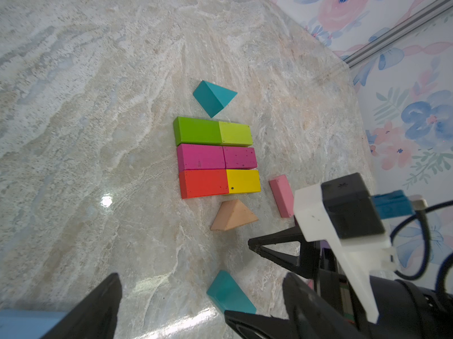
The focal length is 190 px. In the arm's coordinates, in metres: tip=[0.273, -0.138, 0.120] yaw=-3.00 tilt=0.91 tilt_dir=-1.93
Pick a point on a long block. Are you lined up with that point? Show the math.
Long block: at (202, 182)
Spot straight below the gripper: (143, 258)
Gap right in the picture ≈ 0.057 m
Gap up in the picture ≈ 0.074 m
Picture right, in the arm's axes = (cos(yaw), sin(yaw)) = (cos(-3.00), sin(-3.00)) = (-0.990, -0.141)
Picture up, in the arm's axes = (-sin(yaw), cos(yaw)) = (0.141, -0.990)
Move = gap right * picture right + gap up * picture up = 0.057 * (-0.990, -0.141) + 0.074 * (0.141, -0.990) = (-0.046, -0.081) m
Target = tip + move = (0.273, -0.138) + (-0.046, -0.081) = (0.227, -0.219) m
Length of the move = sqrt((-0.046)^2 + (-0.081)^2) = 0.093 m
Lined up (within 0.02 m)? 0.093 >= 0.02, so no
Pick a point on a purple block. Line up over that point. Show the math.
Purple block: at (240, 158)
Spot straight below the gripper: (143, 258)
Gap right in the picture ≈ 0.117 m
Gap up in the picture ≈ 0.115 m
Picture right, in the arm's axes = (cos(yaw), sin(yaw)) = (cos(-3.00), sin(-3.00)) = (-0.990, -0.141)
Picture up, in the arm's axes = (-sin(yaw), cos(yaw)) = (0.141, -0.990)
Move = gap right * picture right + gap up * picture up = 0.117 * (-0.990, -0.141) + 0.115 * (0.141, -0.990) = (-0.100, -0.130) m
Target = tip + move = (0.273, -0.138) + (-0.100, -0.130) = (0.173, -0.268) m
Length of the move = sqrt((-0.100)^2 + (-0.130)^2) = 0.164 m
Lined up before moving (within 0.02 m)? 0.164 >= 0.02, so no
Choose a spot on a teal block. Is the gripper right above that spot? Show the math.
Teal block: at (227, 295)
Spot straight below the gripper: (143, 258)
Gap right in the picture ≈ 0.090 m
Gap up in the picture ≈ -0.039 m
Picture right, in the arm's axes = (cos(yaw), sin(yaw)) = (cos(-3.00), sin(-3.00)) = (-0.990, -0.141)
Picture up, in the arm's axes = (-sin(yaw), cos(yaw)) = (0.141, -0.990)
Move = gap right * picture right + gap up * picture up = 0.090 * (-0.990, -0.141) + (-0.039) * (0.141, -0.990) = (-0.095, 0.026) m
Target = tip + move = (0.273, -0.138) + (-0.095, 0.026) = (0.178, -0.112) m
Length of the move = sqrt((-0.095)^2 + 0.026^2) = 0.098 m
Lined up (within 0.02 m)? 0.098 >= 0.02, so no
